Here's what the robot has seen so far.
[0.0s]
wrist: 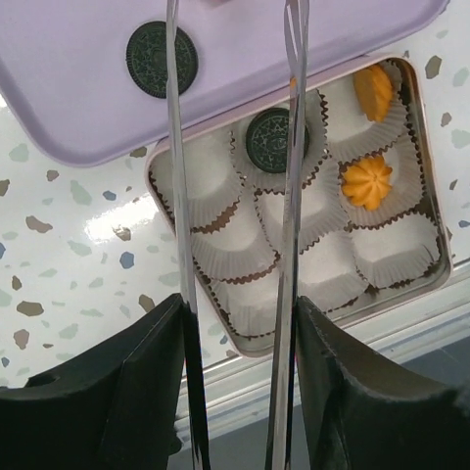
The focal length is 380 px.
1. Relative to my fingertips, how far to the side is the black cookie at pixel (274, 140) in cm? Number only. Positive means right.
2
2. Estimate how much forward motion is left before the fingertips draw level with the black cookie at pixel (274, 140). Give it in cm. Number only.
15
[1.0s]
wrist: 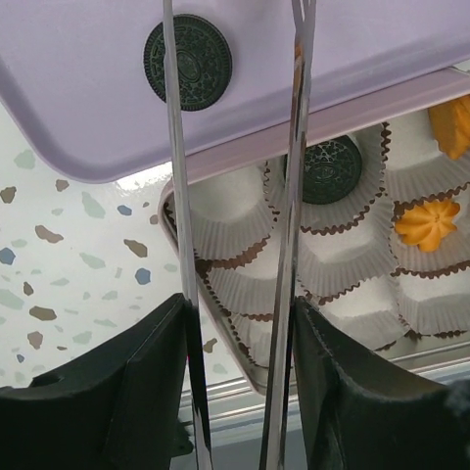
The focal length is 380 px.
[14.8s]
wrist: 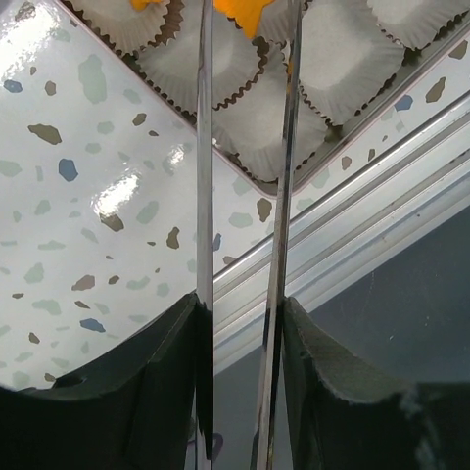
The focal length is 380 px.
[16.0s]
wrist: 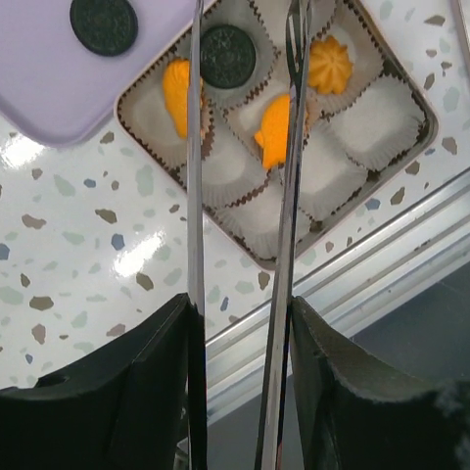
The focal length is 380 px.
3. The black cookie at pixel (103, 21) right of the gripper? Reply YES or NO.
NO.
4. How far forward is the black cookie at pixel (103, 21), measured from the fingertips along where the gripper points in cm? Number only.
22
